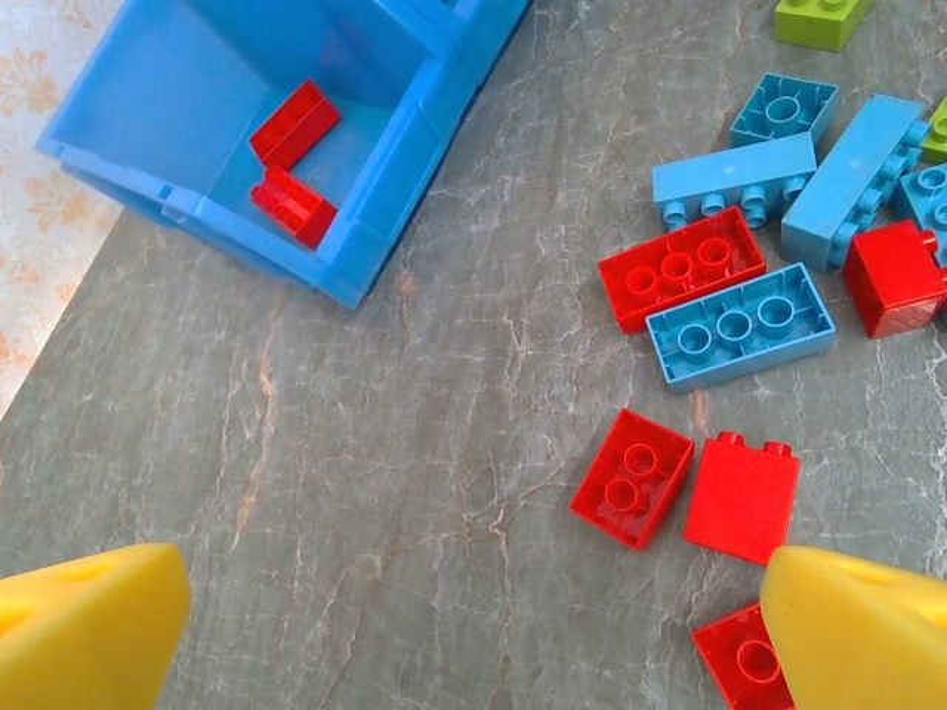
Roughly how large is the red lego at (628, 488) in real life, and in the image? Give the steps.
Physical size ≈ 4.8 cm
Edges: (605, 531), (663, 426)
Apparent size = √((663 − 605)² + (531 − 426)²) = 120 px
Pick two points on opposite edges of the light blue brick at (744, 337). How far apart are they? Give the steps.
Physical size ≈ 3.5 cm
Edges: (727, 289), (756, 370)
Apparent size = √((756 − 727)² + (370 − 289)²) = 86 px
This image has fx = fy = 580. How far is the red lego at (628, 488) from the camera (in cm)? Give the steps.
Distance = focal length × physical size / apparent size = 580 × 4.8 / 120 = 23.2 cm
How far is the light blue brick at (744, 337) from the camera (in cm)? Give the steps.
Distance = focal length × physical size / apparent size = 580 × 3.5 / 86 = 23.6 cm
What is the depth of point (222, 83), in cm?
44.4
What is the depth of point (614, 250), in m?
0.293
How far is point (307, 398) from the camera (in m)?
0.352
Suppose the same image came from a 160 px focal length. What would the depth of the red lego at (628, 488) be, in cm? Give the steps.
Distance = focal length × physical size / apparent size = 160 × 4.8 / 120 = 6.4 cm
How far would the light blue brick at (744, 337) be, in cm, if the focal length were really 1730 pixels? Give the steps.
Distance = focal length × physical size / apparent size = 1730 × 3.5 / 86 = 70.4 cm
